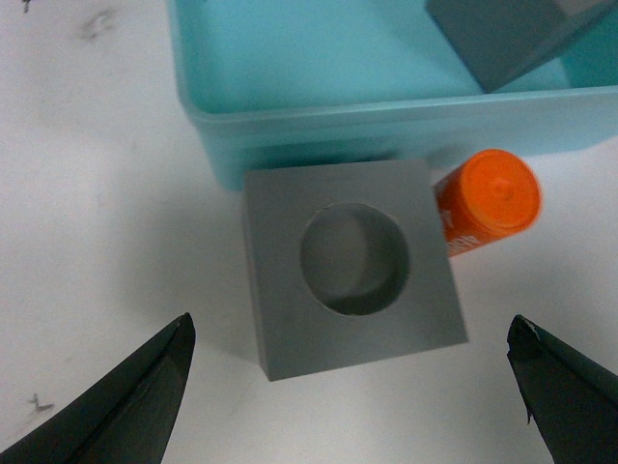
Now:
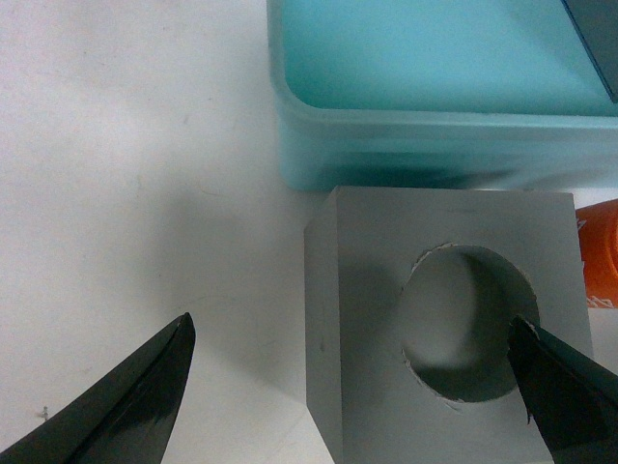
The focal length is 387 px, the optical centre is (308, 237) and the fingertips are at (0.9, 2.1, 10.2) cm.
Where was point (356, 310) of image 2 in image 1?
[267, 260]
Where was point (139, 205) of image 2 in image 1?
[100, 219]
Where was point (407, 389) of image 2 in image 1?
[311, 310]
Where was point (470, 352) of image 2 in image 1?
[367, 284]
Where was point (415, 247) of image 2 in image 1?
[307, 209]
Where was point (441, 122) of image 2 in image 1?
[315, 115]
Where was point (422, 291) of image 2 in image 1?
[322, 243]
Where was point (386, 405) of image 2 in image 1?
[297, 324]
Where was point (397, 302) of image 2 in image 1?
[297, 249]
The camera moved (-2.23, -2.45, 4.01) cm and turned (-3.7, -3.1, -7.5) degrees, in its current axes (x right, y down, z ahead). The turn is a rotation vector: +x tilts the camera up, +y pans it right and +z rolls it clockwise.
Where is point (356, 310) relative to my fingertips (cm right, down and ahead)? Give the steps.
Same point in image 1: (267, 260)
Lens distortion: small
Corrected for the turn = (267, 260) rotated by (3.7, 3.1, 7.5) degrees = (287, 231)
Shift in y = 231 - 310 = -79 px
Pixels from centre = 231 - 237 = -6 px
Depth = (focal length · move down - pixels from centre · move ahead) / shift = (387 · (-2.45) - (-6) · 4.01) / (-79) = (-948.15 - (-24.06)) / (-79) = -924.09 / (-79) = 11.7 cm
Right of the camera = (x - centre x) · depth / focal length = (356 - 308) · 11.7 / 387 = 1.5 cm
Down from the camera = (y - centre y) · depth / focal length = (310 - 237) · 11.7 / 387 = 2.2 cm
Offset = (right, down, depth) - fingertips = (1.5, 2.2, 11.7) - (0.9, 2.1, 10.2) = (0.6, 0.1, 1.5) cm
Between the fingers? maybe
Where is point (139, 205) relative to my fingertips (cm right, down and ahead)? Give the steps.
Same point in image 1: (100, 219)
Lens distortion: small
Corrected for the turn = (100, 219) rotated by (3.7, 3.1, 7.5) degrees = (130, 170)
Shift in y = 170 - 205 = -35 px
Pixels from centre = 170 - 237 = -67 px
Depth = (focal length · move down - pixels from centre · move ahead) / shift = (387 · (-2.45) - (-67) · 4.01) / (-35) = (-948.15 - (-268.67)) / (-35) = -679.48 / (-35) = 19.4 cm
Right of the camera = (x - centre x) · depth / focal length = (139 - 308) · 19.4 / 387 = -8.5 cm
Down from the camera = (y - centre y) · depth / focal length = (205 - 237) · 19.4 / 387 = -1.6 cm
Offset = (right, down, depth) - fingertips = (-8.5, -1.6, 19.4) - (0.9, 2.1, 10.2) = (-9.4, -3.7, 9.2) cm
Between the fingers? no
